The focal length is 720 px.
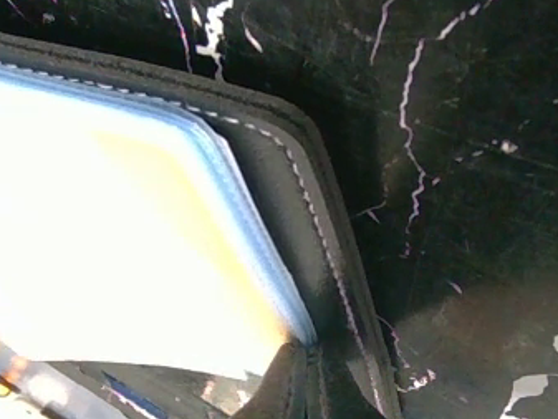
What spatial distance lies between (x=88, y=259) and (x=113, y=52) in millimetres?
41

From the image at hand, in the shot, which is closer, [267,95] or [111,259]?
[267,95]

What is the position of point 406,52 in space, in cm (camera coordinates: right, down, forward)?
(1.3, -1.6, 7.6)

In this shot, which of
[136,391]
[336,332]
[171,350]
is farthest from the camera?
[136,391]

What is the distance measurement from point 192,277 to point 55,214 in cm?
2.5

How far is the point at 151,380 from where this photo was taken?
1.006 ft

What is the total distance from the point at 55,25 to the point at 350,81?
0.054 m

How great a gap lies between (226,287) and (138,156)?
1.31 inches

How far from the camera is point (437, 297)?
0.111 m

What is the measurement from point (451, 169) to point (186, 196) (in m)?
0.039

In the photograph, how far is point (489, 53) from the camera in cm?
7.0

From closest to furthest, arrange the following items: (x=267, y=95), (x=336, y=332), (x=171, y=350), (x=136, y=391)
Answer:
(x=267, y=95)
(x=336, y=332)
(x=171, y=350)
(x=136, y=391)

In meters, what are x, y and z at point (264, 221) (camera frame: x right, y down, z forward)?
(-0.002, 0.002, 0.102)

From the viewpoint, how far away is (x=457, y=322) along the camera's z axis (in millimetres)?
113

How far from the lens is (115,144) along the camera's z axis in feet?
0.326

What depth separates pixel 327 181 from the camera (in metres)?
0.096

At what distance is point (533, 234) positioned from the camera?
0.086 metres

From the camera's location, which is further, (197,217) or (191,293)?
(191,293)

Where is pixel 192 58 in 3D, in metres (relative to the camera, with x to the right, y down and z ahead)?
(-0.012, -0.020, 0.100)

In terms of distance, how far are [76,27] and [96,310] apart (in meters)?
0.065

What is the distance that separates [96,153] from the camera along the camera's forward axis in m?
0.103

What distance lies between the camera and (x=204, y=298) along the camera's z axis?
132 millimetres

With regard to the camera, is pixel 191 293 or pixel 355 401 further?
pixel 191 293
